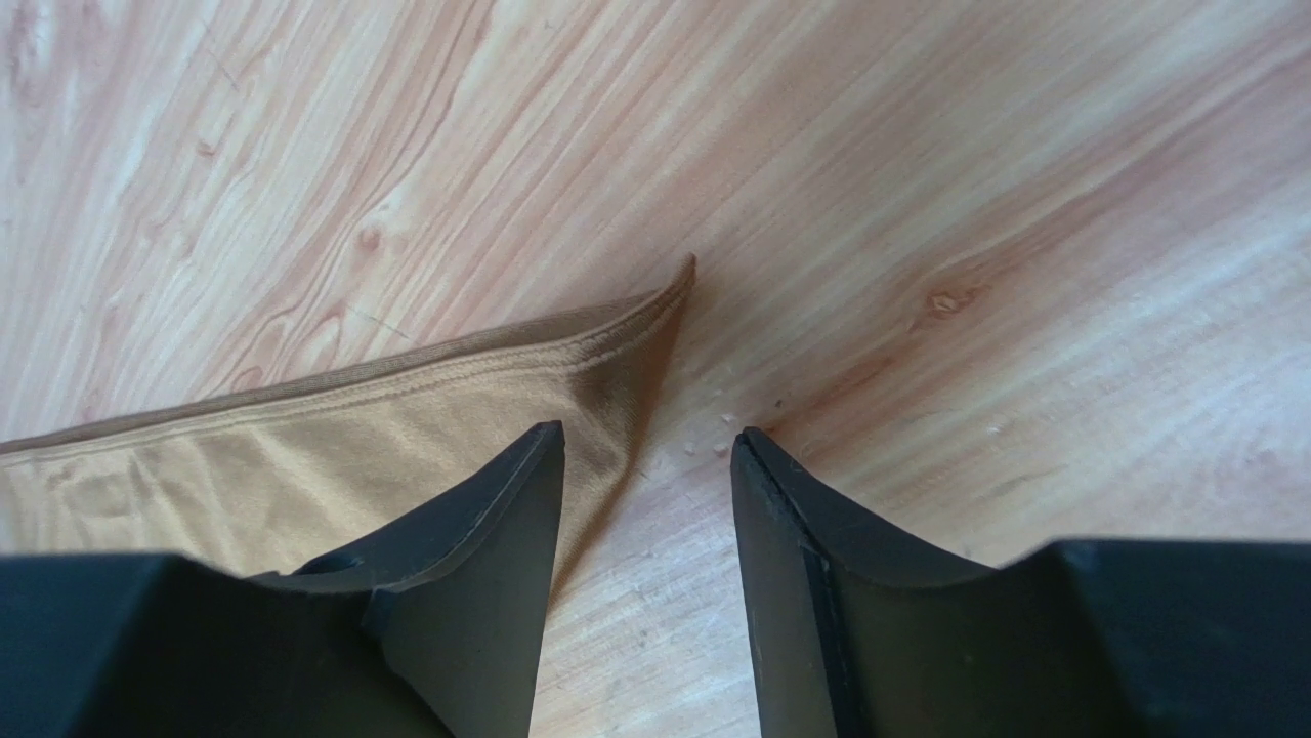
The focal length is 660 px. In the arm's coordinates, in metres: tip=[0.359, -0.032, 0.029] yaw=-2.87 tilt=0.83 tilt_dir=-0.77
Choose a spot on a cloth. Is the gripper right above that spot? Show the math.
Cloth: at (252, 478)
Spot straight below the gripper: (671, 427)
Gap right in the picture ≈ -0.182 m
Gap up in the picture ≈ -0.045 m
Picture right, in the arm's axes = (cos(yaw), sin(yaw)) = (cos(-2.87), sin(-2.87)) = (-0.963, -0.268)
Picture up, in the arm's axes = (-sin(yaw), cos(yaw)) = (0.268, -0.963)
Move = gap right × picture right + gap up × picture up = -0.182 × (-0.963, -0.268) + (-0.045) × (0.268, -0.963) = (0.163, 0.092) m
Target = tip + move = (0.359, -0.032) + (0.163, 0.092) = (0.522, 0.060) m
Distance to move = √(0.163² + 0.092²) = 0.187 m
Lined up (within 0.02 m)? 0.187 ≥ 0.02, so no
